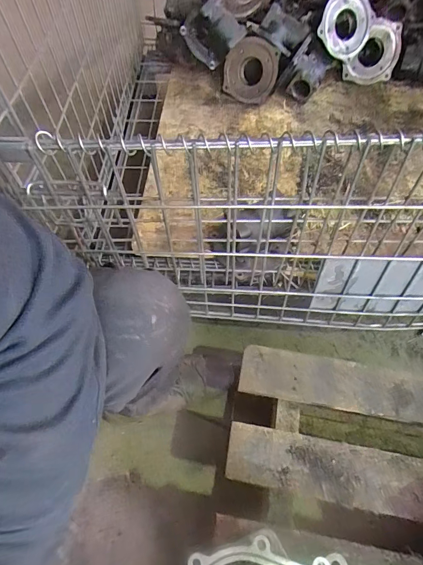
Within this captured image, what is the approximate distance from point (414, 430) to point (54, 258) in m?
0.737

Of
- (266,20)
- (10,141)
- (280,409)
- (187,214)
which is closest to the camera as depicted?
(10,141)

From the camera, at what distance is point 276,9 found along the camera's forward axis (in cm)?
90.9

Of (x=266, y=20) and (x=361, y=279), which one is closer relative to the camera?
(x=361, y=279)

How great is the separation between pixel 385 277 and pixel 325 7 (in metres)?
0.726

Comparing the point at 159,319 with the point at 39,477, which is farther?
the point at 159,319

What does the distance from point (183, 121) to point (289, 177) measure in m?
0.411

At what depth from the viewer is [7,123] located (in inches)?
20.30

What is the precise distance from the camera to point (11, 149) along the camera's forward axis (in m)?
0.437

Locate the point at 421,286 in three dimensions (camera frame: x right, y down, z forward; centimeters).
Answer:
(35.9, 0.8, 60.9)

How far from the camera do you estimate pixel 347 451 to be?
58.2cm

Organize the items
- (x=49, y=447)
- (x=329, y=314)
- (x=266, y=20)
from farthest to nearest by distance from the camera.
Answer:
1. (x=266, y=20)
2. (x=329, y=314)
3. (x=49, y=447)

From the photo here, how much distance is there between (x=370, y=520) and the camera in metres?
0.596

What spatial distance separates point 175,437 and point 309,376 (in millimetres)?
294

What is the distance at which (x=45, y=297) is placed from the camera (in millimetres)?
245

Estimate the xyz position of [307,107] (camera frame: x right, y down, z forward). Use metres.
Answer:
(0.272, -0.495, 1.019)

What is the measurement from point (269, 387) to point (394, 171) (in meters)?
0.609

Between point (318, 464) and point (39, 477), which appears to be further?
point (318, 464)

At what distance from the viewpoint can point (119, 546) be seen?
2.054ft

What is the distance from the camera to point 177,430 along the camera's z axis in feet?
2.335

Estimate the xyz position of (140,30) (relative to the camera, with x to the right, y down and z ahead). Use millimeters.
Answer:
(-244, -864, 1233)

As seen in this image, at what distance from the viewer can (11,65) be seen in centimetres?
53.6

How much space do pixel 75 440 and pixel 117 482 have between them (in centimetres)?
47.8
